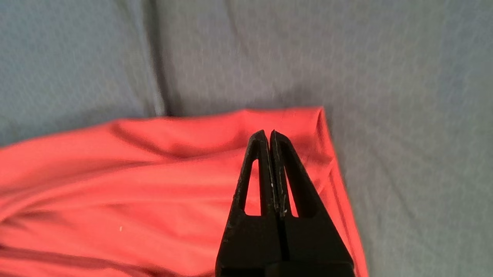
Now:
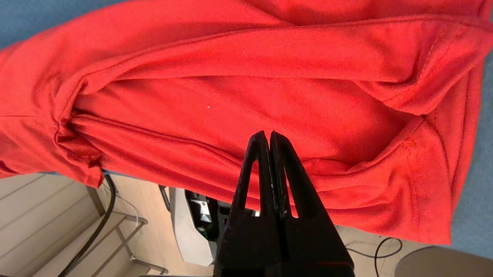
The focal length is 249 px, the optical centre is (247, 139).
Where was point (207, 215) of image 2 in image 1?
out of view
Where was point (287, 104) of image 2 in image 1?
[192, 222]
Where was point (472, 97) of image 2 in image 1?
[342, 201]
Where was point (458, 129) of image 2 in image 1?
[342, 230]
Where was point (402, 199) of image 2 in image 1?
out of view
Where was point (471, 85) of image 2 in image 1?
[338, 192]
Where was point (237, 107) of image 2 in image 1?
[146, 229]
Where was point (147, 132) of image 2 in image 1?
[61, 260]
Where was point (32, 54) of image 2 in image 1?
out of view
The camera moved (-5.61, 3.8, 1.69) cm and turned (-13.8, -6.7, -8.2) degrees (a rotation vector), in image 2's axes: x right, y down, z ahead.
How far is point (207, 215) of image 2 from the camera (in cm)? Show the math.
In image 1: out of view, so can't triangulate
Depth by eye: about 84.8 cm
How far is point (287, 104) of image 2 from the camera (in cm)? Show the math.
In image 1: (192, 222)
Lens distortion: small
With the camera's turn undone = (192, 222) rotated by (13.8, 6.7, 8.2) degrees = (217, 152)
Parallax in x = 217 - 287 = -70 px
Pixels from centre = 217 - 247 = -30 px
Depth = (focal length * move right - pixels from centre * move ahead) / parallax = (249 * (-5.61) - (-30) * 1.69) / (-70) = (-1396.89 - (-50.7)) / (-70) = -1346.19 / (-70) = 19.2 cm
